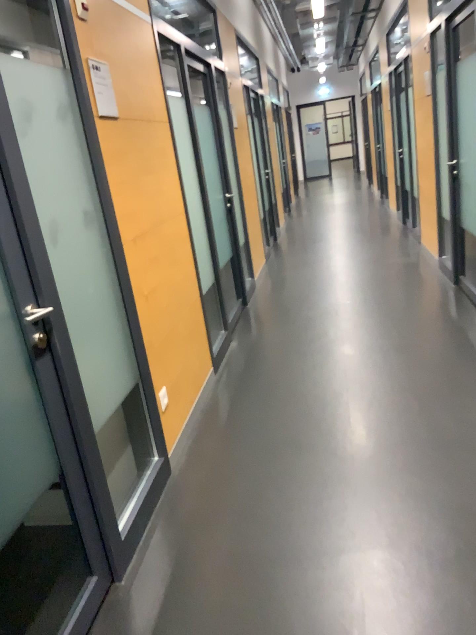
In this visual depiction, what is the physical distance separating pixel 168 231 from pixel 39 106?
1063 mm

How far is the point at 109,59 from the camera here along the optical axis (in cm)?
228

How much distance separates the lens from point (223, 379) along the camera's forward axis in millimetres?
3404

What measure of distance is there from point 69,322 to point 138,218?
2.63 ft

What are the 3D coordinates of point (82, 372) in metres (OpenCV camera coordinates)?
(-0.51, 0.20, 1.76)

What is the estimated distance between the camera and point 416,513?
1.97 metres

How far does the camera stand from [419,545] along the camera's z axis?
5.94ft

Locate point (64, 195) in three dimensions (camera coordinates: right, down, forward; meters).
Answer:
(-0.58, -0.38, 1.78)

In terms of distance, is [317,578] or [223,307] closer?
[317,578]

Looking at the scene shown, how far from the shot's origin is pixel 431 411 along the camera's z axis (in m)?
2.63

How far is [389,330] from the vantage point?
3781 mm

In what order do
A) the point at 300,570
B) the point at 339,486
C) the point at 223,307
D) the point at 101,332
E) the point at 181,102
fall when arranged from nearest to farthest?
the point at 300,570 → the point at 101,332 → the point at 339,486 → the point at 181,102 → the point at 223,307

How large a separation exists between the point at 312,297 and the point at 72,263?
327 cm

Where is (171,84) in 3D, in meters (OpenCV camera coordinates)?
(-0.39, -1.34, 3.15)

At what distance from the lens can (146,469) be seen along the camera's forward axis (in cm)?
242

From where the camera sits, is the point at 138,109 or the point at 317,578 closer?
the point at 317,578

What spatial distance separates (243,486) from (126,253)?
1110 millimetres

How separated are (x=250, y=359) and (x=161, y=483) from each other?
4.78 feet

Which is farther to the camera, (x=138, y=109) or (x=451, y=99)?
(x=451, y=99)

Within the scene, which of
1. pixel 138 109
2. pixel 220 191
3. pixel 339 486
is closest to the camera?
pixel 339 486

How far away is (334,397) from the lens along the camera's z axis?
9.68ft

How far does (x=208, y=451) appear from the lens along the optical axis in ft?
8.57

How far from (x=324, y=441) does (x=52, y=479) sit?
1.34 m
